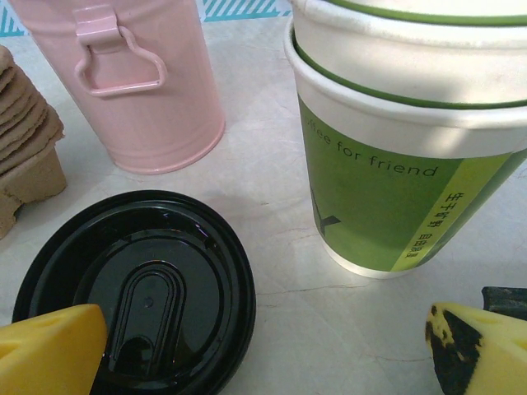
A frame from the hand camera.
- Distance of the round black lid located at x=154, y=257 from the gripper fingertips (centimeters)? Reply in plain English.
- The straight-line distance between the gripper tips and the round black lid located at x=154, y=257 is 7.3 cm.
